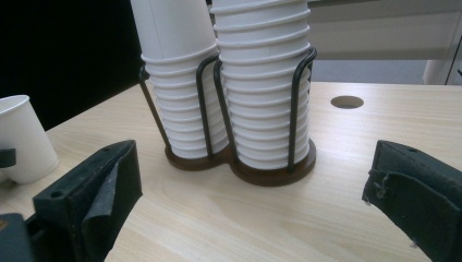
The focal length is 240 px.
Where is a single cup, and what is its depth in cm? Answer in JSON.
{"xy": [21, 140], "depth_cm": 31.5}
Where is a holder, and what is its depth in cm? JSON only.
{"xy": [272, 175], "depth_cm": 25.4}
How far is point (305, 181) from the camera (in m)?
0.256
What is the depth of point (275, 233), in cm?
21.0
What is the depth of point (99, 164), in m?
0.072
